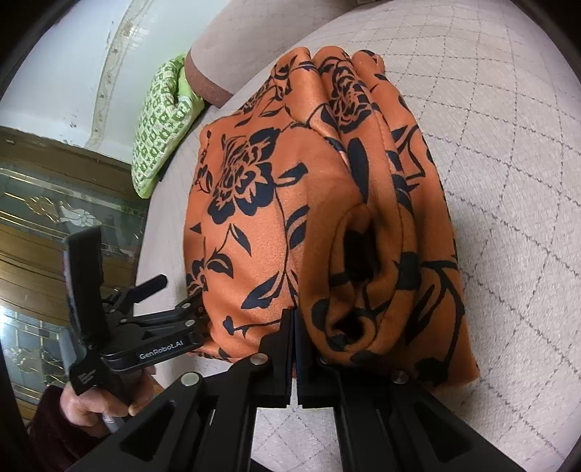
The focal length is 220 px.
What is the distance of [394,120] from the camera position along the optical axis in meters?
0.105

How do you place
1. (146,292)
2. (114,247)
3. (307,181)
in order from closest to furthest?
(307,181) < (146,292) < (114,247)

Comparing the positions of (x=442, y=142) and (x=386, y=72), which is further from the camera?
(x=386, y=72)

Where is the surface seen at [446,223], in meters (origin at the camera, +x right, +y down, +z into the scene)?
(0.065, -0.013, 0.080)

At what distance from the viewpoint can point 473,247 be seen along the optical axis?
7.8cm

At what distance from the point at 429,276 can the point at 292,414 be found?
13.5 cm

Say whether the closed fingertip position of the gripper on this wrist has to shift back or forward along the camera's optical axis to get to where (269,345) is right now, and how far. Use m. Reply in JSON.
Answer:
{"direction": "back", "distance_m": 0.042}

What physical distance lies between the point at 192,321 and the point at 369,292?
134mm

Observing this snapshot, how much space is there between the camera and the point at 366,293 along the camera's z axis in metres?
0.084

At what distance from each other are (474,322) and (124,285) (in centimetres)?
136.2

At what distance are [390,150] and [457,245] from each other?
2.20 inches

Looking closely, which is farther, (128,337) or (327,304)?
(128,337)

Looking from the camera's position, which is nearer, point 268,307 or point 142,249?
point 268,307

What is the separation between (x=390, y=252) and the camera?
0.084 meters

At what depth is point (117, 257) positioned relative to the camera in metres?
0.938

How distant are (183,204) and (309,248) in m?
0.387

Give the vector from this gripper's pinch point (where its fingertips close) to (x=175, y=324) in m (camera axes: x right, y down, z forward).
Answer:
(-0.093, 0.019, 0.019)

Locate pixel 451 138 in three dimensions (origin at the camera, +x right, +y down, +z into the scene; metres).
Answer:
(0.088, -0.064, 0.090)

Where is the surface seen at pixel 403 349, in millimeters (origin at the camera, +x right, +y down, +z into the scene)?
(45, 41, 79)

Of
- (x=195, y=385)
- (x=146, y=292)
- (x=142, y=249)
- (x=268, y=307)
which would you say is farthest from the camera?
(x=142, y=249)

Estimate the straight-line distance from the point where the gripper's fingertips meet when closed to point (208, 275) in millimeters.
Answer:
69

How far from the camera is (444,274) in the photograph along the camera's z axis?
2.94 inches

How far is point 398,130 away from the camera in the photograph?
0.102 m

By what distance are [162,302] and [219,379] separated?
14.85 inches

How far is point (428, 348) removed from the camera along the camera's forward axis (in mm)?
73

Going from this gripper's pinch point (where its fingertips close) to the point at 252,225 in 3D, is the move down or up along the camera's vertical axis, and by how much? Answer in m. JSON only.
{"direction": "up", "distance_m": 0.053}

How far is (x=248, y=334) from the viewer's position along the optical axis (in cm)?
12.6
